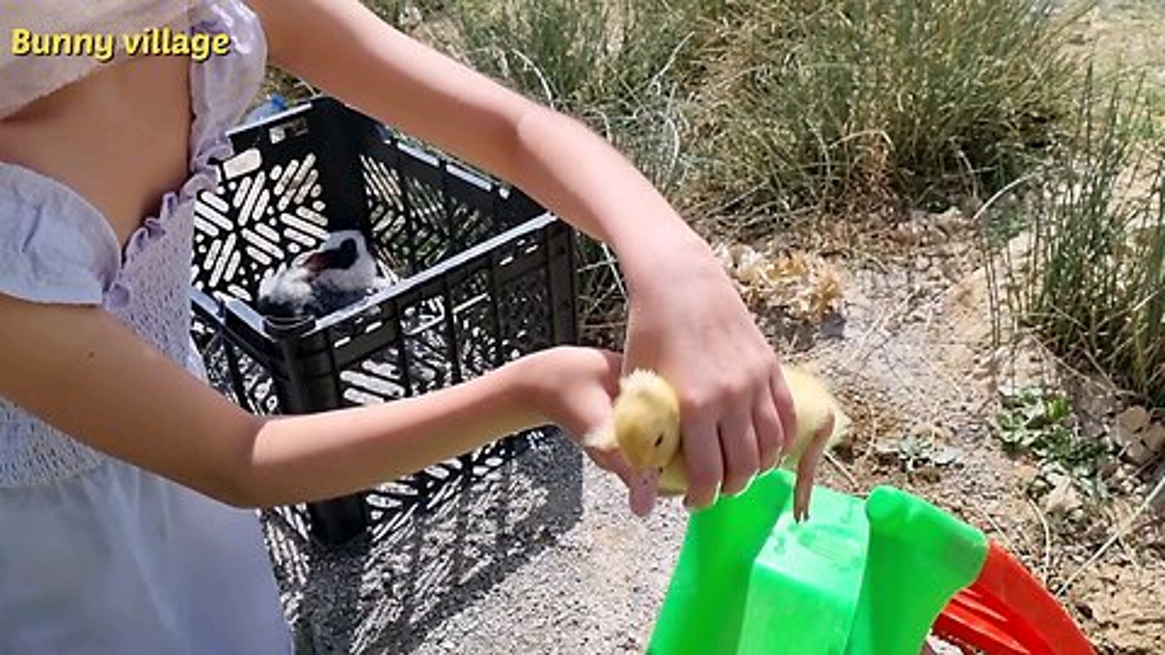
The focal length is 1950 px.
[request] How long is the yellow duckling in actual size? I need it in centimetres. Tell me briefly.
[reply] close to 14.0 centimeters
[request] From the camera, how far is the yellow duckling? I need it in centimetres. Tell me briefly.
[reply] 105.5 centimeters or so.
